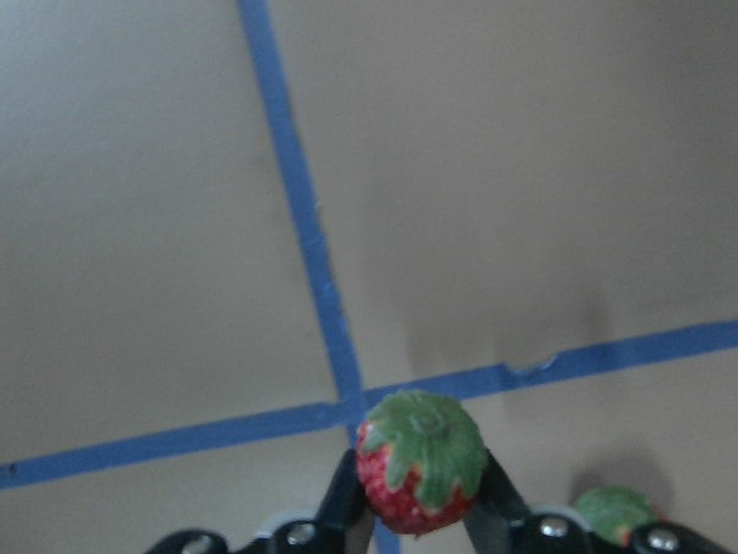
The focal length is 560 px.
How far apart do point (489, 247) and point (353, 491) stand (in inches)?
3.64

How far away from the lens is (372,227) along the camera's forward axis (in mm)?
192

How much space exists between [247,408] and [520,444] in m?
0.096

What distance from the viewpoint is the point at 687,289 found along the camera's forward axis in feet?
0.589

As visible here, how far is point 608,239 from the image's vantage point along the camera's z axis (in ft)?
0.596

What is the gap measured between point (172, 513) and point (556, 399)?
0.145m

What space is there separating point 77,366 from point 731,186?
233 mm

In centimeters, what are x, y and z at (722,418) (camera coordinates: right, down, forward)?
(11.5, 4.6, 18.1)

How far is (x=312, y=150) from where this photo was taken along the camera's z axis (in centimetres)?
19.3

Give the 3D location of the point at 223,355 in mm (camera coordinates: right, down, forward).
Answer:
(-52, 28, 202)

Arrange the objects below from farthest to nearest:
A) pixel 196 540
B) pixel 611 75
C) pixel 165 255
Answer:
pixel 165 255, pixel 611 75, pixel 196 540

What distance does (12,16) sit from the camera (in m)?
0.203

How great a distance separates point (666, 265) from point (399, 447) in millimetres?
111

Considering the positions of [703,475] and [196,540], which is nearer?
[196,540]

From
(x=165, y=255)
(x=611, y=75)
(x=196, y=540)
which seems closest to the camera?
(x=196, y=540)

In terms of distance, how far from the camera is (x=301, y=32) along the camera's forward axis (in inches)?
7.48

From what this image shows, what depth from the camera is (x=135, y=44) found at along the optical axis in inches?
7.80

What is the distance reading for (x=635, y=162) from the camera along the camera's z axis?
17.9 centimetres

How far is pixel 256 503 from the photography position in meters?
0.204

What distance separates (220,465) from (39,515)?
0.078m

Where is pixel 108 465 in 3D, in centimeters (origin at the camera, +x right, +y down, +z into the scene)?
(-9.7, 7.1, 21.1)

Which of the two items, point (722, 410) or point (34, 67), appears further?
point (34, 67)
